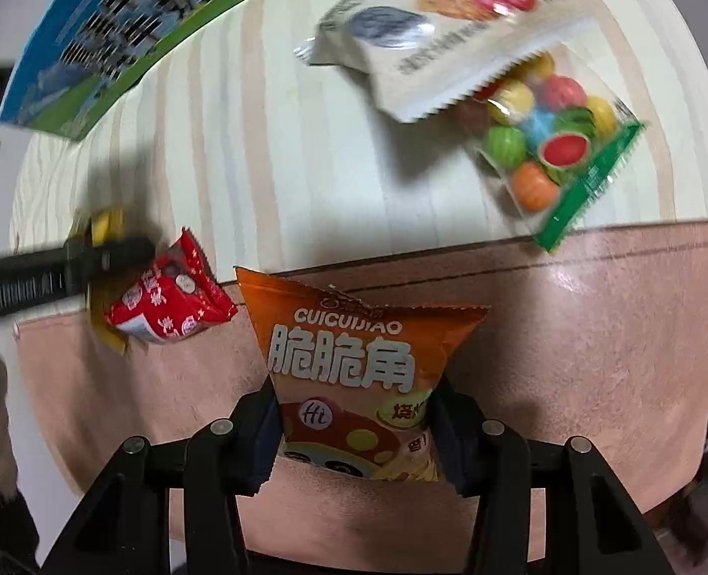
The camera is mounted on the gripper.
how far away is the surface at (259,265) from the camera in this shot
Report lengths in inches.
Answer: 4.9 in.
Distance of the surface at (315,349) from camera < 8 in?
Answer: Yes.
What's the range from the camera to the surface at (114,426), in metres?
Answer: 0.190 m.
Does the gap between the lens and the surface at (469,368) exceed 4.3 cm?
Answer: Yes.
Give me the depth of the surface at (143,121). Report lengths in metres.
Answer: 0.143 m.
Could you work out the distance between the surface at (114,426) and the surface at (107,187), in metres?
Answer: 0.196 m.
